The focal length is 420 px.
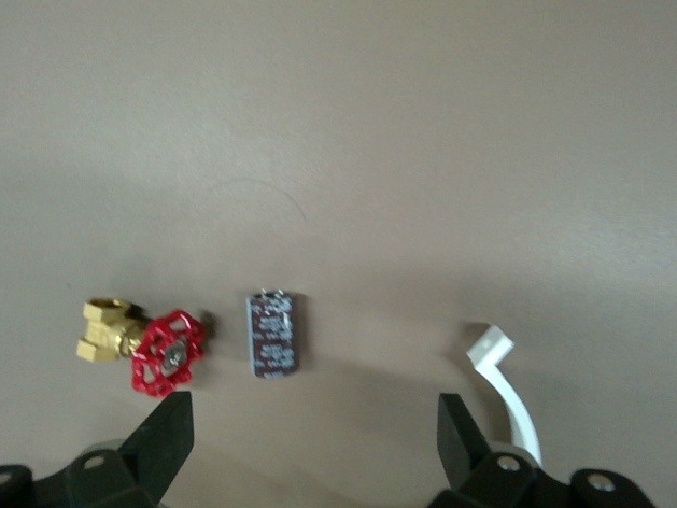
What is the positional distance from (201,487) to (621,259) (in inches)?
11.99

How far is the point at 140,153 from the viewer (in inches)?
10.41

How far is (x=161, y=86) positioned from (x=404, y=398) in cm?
24.8

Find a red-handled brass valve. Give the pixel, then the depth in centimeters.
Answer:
[166, 353], 23.1 centimeters

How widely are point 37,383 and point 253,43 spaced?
265 mm

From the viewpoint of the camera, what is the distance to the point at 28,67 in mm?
266

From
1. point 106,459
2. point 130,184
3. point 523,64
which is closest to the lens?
point 106,459

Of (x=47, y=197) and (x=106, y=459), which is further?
(x=47, y=197)

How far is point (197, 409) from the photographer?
273mm

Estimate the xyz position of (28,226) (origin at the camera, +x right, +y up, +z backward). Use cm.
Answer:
(-20.3, 1.8, -27.3)

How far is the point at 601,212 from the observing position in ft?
0.81

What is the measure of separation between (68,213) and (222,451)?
185mm

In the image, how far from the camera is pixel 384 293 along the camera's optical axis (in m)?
0.26

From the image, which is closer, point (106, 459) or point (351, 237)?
point (106, 459)

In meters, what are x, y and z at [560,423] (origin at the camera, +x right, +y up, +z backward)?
(0.139, -0.106, -0.256)

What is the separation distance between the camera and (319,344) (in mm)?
264

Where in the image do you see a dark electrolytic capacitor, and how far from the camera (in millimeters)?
(273, 335), 237 millimeters

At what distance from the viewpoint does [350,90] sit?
9.94 inches

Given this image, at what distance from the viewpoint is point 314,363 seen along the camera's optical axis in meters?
0.27
